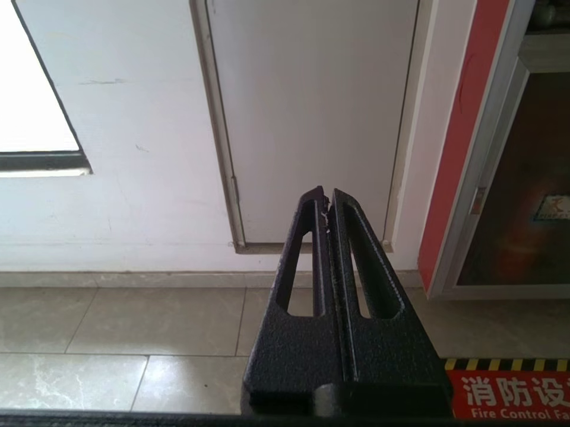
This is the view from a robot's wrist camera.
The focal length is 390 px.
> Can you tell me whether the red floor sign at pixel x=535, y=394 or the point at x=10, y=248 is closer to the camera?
The red floor sign at pixel x=535, y=394 sits closer.
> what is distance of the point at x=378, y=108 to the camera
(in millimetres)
About 1072 millimetres from the camera.
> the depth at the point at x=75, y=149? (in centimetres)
Somewhere near 126.3 centimetres.
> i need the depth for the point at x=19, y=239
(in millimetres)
Close to 1449 millimetres.
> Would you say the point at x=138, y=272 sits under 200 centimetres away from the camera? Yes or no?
Yes.
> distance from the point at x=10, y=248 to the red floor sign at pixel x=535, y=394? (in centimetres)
That's roughly 188.4 centimetres.
